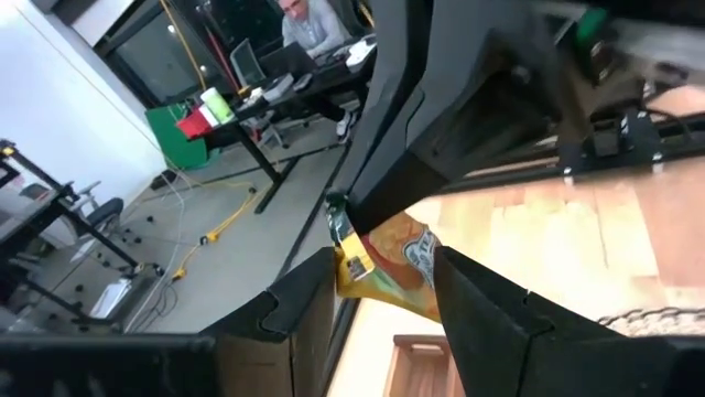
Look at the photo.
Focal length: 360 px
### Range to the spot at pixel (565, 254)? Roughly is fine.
The distance from the camera to the spot at pixel (565, 254) is 46 cm.

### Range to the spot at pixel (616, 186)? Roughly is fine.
The distance from the camera to the spot at pixel (616, 186) is 49 cm.

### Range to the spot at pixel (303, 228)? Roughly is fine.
The distance from the camera to the spot at pixel (303, 228) is 232 cm.

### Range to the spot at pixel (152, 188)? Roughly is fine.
The distance from the camera to the spot at pixel (152, 188) is 438 cm.

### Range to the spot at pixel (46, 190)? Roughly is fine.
The distance from the camera to the spot at pixel (46, 190) is 267 cm.

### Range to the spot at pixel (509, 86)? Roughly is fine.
The distance from the camera to the spot at pixel (509, 86) is 11 cm.

